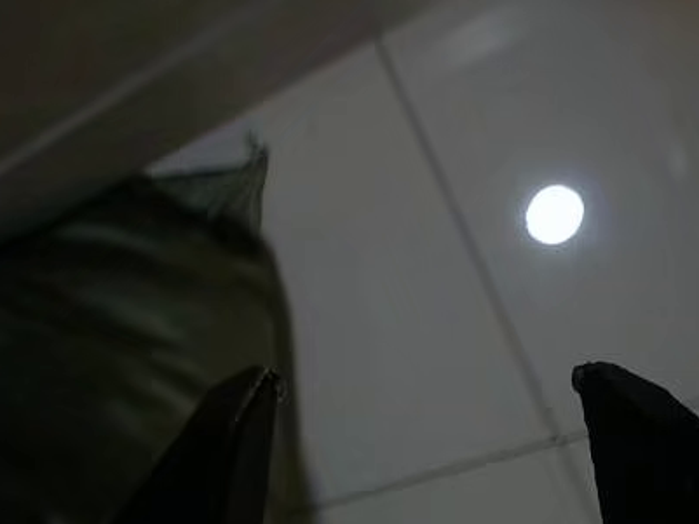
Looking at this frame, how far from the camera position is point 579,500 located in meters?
0.674

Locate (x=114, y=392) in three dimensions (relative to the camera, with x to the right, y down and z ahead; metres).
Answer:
(-0.178, 0.099, 0.544)

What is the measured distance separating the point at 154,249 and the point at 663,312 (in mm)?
447

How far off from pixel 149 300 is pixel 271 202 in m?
0.154

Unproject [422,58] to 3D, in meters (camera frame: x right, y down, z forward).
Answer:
(0.062, -0.173, 0.608)

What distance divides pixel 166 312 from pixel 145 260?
2.10 inches

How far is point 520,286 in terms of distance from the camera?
63.9 cm

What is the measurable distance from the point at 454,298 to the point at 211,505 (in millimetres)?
593

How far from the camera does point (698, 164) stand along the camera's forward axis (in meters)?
0.571

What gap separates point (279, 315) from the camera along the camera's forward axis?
711mm

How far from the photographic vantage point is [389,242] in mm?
662

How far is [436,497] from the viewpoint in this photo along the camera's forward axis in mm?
719

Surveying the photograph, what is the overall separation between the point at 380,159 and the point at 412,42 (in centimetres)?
10.3

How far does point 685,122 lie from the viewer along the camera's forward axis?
1.852 ft

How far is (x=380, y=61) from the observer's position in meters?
0.619

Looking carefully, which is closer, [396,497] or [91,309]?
[91,309]

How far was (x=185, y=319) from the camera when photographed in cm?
60.6

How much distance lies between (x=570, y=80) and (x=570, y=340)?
22.8 centimetres

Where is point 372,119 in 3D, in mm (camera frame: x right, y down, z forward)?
(21, -127, 636)
